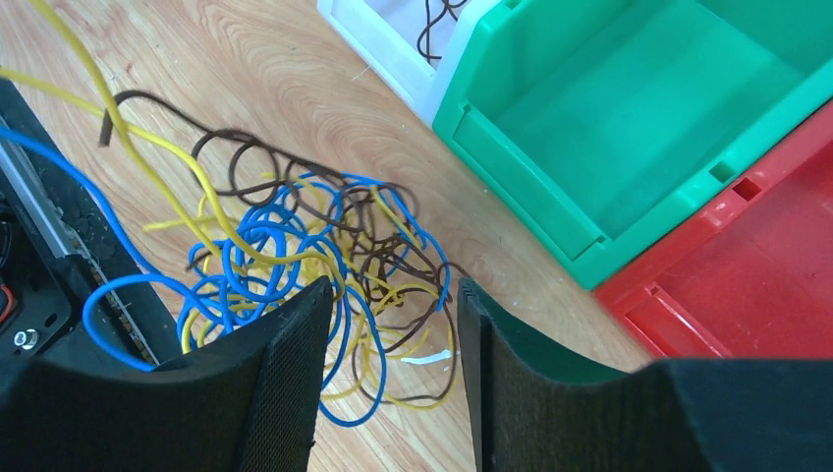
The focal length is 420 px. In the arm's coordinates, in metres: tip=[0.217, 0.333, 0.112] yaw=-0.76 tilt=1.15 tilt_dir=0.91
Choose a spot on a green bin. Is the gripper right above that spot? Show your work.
Green bin: pixel (620, 100)
Spot straight below the gripper: (440, 313)
Gap right in the image ≈ 0.109 m
Gap up in the image ≈ 0.119 m
Image right, in the arm's axes = (cos(yaw), sin(yaw)) = (cos(-0.76), sin(-0.76)) = (0.725, -0.689)
Image up, in the arm's axes = (-sin(yaw), cos(yaw)) = (0.689, 0.725)
Move = gap right × image right + gap up × image up = 0.109 × (0.725, -0.689) + 0.119 × (0.689, 0.725) = (0.161, 0.011) m
New position = tip + move = (0.217, 0.333) + (0.161, 0.011) = (0.378, 0.344) m
Distance to move = √(0.161² + 0.011²) = 0.161 m
Lined up (within 0.02 m)? 0.161 ≥ 0.02, so no
